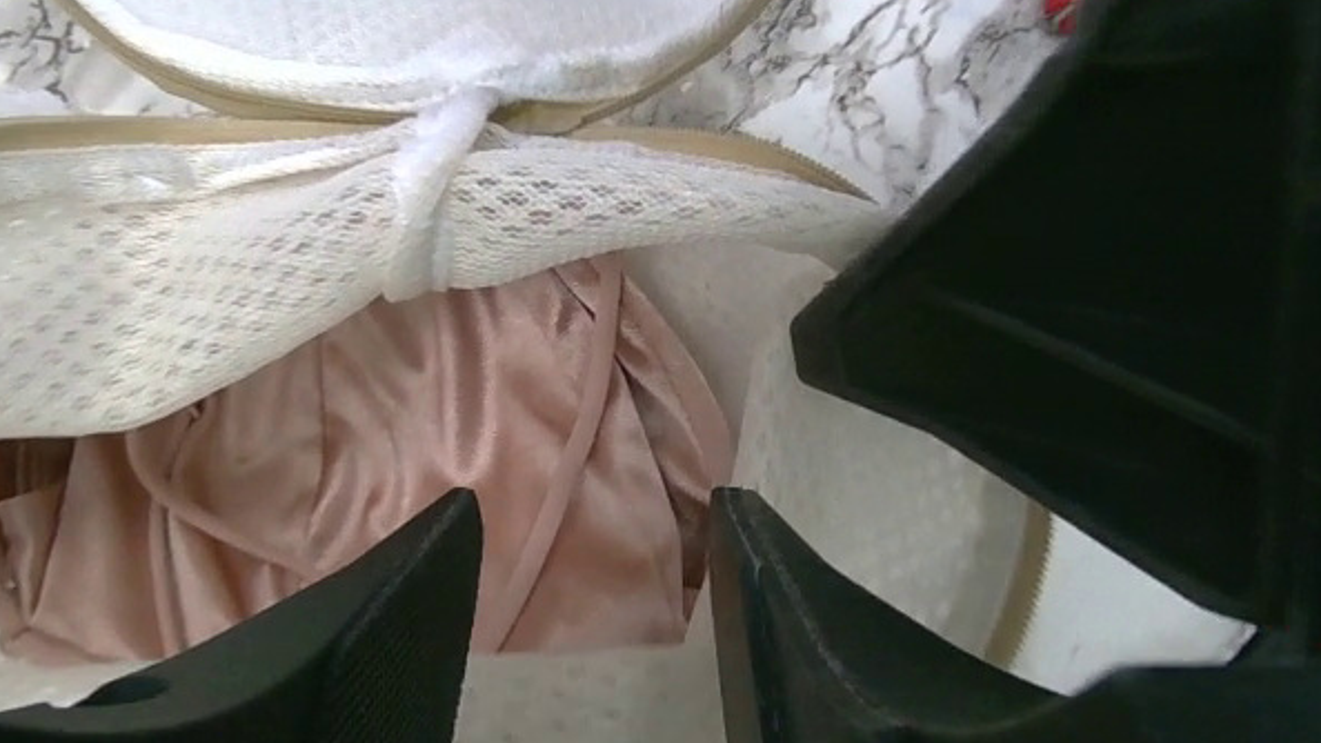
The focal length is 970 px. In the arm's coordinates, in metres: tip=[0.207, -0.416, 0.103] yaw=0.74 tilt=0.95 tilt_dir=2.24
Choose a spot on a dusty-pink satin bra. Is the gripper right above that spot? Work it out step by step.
Dusty-pink satin bra: at (517, 392)
Where the gripper would land: (578, 495)
Error right in the image ≈ -0.013 m
Error up in the image ≈ 0.021 m
Image right, in the arm's axes = (cos(yaw), sin(yaw)) = (cos(0.74), sin(0.74)) = (0.738, 0.674)
Image up, in the arm's axes = (-sin(yaw), cos(yaw)) = (-0.674, 0.738)
Move = error right · image right + error up · image up = -0.013 · (0.738, 0.674) + 0.021 · (-0.674, 0.738) = (-0.024, 0.007) m
New position = tip + move = (0.207, -0.416) + (-0.024, 0.007) = (0.183, -0.409) m
Length of the move = √((-0.024)² + 0.007²) = 0.025 m
Lined up (within 0.02 m)? 0.025 ≥ 0.02, so no
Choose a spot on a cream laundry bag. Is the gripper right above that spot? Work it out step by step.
Cream laundry bag: at (432, 192)
Where the gripper would land: (578, 495)
Error right in the image ≈ -0.024 m
Error up in the image ≈ 0.045 m
Image right, in the arm's axes = (cos(yaw), sin(yaw)) = (cos(0.74), sin(0.74)) = (0.738, 0.674)
Image up, in the arm's axes = (-sin(yaw), cos(yaw)) = (-0.674, 0.738)
Move = error right · image right + error up · image up = -0.024 · (0.738, 0.674) + 0.045 · (-0.674, 0.738) = (-0.048, 0.017) m
New position = tip + move = (0.207, -0.416) + (-0.048, 0.017) = (0.159, -0.399) m
Length of the move = √((-0.048)² + 0.017²) = 0.051 m
Lined up (within 0.02 m)? 0.051 ≥ 0.02, so no
